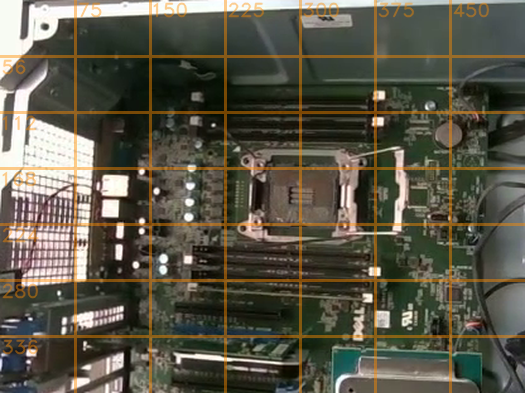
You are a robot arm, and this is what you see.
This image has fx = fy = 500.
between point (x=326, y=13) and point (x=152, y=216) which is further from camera Point (x=152, y=216)
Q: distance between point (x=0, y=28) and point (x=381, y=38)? Roughly 0.227 m
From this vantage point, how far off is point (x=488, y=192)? Roughly 0.371 m
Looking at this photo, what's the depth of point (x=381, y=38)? Roughly 0.317 m
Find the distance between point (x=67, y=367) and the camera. Roughly 0.338 m
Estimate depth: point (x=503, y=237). Roughly 0.370 m
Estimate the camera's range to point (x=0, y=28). Roughly 0.307 m
